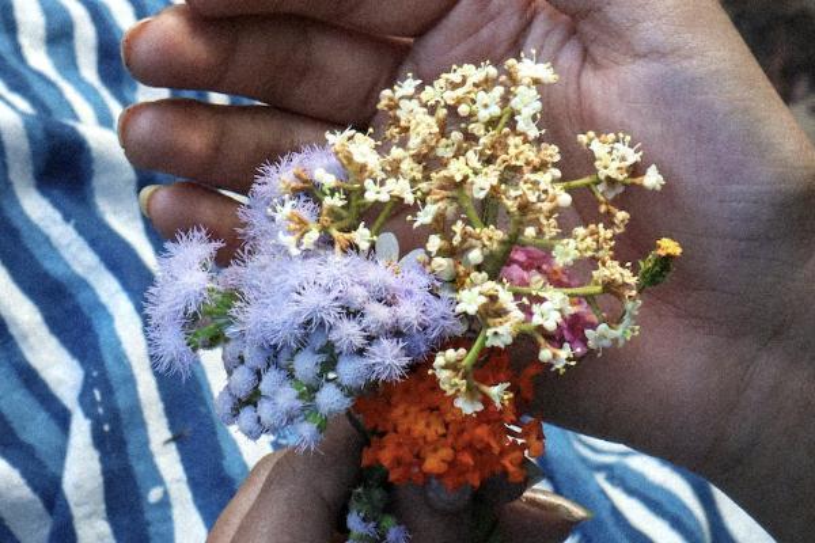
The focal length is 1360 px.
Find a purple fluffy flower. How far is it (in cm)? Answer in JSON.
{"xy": [178, 299], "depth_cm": 27.3}
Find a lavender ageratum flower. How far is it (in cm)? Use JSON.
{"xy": [325, 334], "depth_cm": 25.8}
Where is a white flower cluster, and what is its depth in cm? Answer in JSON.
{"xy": [618, 163], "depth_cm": 26.9}
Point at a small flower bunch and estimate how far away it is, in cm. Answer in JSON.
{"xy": [450, 431], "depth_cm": 26.1}
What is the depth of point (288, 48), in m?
0.327
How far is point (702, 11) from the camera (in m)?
0.309
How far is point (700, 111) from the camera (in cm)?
30.5
